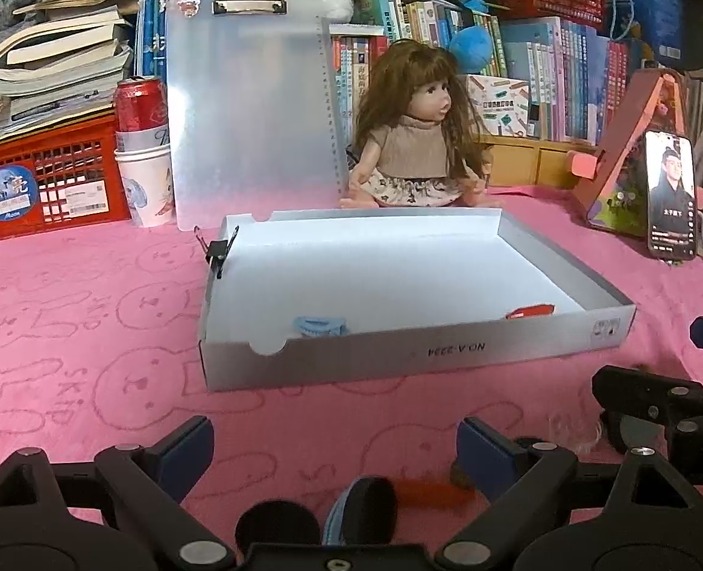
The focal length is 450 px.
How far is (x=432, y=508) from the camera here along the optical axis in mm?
185

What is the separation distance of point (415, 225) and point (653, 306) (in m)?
0.264

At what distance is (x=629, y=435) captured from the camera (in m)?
0.203

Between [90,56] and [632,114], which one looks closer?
[90,56]

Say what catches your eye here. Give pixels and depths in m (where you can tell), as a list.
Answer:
- box (462, 350): 0.268 m
- blue clip (320, 326)

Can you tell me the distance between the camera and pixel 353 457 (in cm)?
21.3

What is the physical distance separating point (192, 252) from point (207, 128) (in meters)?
0.178

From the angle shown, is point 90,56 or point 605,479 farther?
point 90,56

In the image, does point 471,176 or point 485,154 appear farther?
point 485,154

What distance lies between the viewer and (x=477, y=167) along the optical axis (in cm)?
60.7

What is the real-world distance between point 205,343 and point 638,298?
15.65 inches

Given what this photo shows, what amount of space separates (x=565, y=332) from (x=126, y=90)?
50.6 cm

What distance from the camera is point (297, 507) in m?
0.170

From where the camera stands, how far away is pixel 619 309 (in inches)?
11.20

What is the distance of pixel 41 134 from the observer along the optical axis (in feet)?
1.526

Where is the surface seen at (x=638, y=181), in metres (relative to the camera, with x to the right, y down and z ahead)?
(0.400, -0.150, 0.526)

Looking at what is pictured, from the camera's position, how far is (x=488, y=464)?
113 mm

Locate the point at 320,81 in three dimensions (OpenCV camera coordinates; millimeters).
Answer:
(-41, -280, 570)
